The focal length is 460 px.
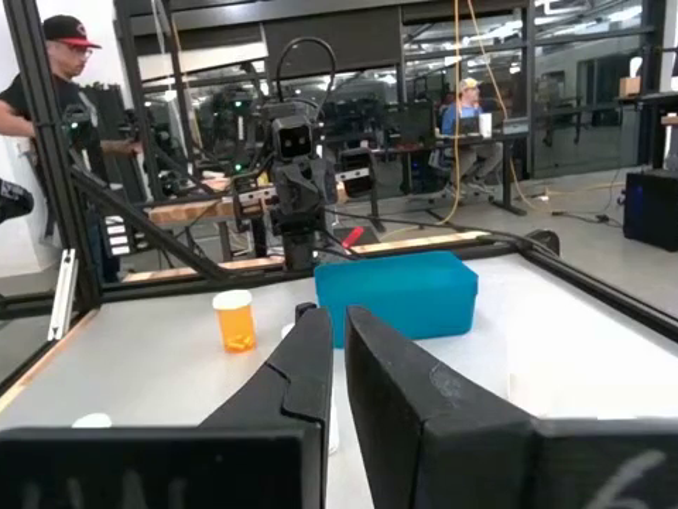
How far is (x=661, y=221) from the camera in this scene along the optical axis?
132.58 inches

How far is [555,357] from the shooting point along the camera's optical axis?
0.50 metres

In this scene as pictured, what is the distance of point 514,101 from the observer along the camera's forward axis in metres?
4.11

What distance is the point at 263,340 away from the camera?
0.59 meters

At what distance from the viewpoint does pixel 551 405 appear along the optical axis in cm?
42.2

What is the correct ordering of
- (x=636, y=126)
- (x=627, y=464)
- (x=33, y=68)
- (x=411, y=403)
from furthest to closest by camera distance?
(x=636, y=126), (x=33, y=68), (x=411, y=403), (x=627, y=464)

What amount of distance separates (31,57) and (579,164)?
4726 millimetres

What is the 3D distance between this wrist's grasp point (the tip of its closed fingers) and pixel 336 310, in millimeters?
430

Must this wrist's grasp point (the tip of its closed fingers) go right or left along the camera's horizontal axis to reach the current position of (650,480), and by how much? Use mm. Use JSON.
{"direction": "right", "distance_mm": 23}

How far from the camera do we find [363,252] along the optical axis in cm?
89.6

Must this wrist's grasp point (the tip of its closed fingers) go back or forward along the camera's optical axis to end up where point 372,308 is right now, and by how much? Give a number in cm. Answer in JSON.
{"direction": "forward", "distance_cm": 43.1}

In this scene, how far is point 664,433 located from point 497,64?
14.730 ft

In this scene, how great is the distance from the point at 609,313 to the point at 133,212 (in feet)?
2.37

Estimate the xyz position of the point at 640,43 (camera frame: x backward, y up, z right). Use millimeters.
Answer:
(-4321, 1893, 2691)

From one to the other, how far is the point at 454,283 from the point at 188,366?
0.33 metres

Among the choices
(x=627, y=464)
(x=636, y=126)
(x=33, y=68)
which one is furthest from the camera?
(x=636, y=126)

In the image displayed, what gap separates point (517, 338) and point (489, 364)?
6.9 centimetres

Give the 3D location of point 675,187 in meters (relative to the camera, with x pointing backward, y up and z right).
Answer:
(-3.230, 0.447, 2.238)

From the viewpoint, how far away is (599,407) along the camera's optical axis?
1.360 ft

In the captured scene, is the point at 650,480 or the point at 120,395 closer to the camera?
the point at 650,480

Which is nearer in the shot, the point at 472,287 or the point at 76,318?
the point at 472,287

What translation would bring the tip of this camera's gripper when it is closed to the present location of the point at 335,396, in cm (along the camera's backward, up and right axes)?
(-34.1, -12.0, -0.6)

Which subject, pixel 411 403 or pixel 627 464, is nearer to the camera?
pixel 627 464

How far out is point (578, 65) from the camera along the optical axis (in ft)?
14.17

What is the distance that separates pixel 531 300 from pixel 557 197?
14.934 feet

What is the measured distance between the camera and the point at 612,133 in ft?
14.69

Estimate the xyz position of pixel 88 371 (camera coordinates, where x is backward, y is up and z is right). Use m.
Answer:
(-0.531, -0.141, -0.304)
